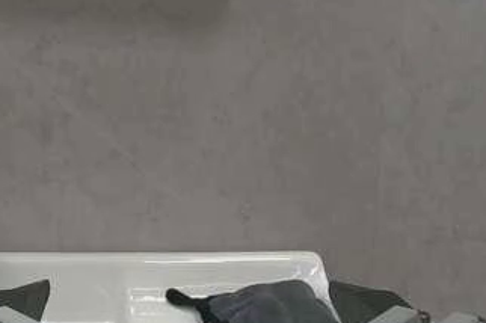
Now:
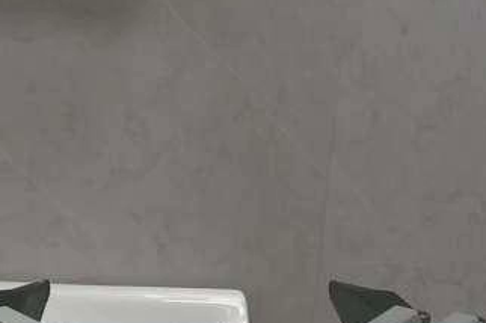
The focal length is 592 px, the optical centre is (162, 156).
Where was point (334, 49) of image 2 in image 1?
[380, 46]
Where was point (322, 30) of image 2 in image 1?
[370, 31]
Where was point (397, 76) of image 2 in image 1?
[431, 67]
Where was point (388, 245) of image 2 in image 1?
[430, 207]
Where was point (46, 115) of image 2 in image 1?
[147, 107]
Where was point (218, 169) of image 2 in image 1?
[289, 148]
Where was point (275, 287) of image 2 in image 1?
[339, 247]
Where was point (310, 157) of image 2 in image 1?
[364, 136]
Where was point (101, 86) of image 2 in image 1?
[193, 81]
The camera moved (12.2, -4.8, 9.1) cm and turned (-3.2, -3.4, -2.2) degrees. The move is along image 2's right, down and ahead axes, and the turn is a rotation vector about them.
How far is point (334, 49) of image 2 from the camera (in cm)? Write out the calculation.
Match in image 1: (380, 46)
Lens distortion: small
With the camera's turn undone = (380, 46) rotated by (3.2, 3.4, 2.2) degrees = (429, 18)
Disparity in x = 429 - 334 = 95 px
Pixels from centre = 429 - 162 = 267 px
Depth = (focal length * move right - pixels from centre * move ahead) / disparity = (592 * 12.2 - 267 * 9.1) / 95 = (7222.4 - 2429.7) / 95 = 4792.7 / 95 = 50.4 cm
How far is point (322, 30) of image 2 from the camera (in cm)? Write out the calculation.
Match in image 1: (370, 31)
Lens distortion: small
With the camera's turn undone = (370, 31) rotated by (3.2, 3.4, 2.2) degrees = (419, 2)
Disparity in x = 419 - 322 = 97 px
Pixels from centre = 419 - 162 = 257 px
Depth = (focal length * move right - pixels from centre * move ahead) / disparity = (592 * 12.2 - 257 * 9.1) / 97 = (7222.4 - 2338.7) / 97 = 4883.7 / 97 = 50.3 cm
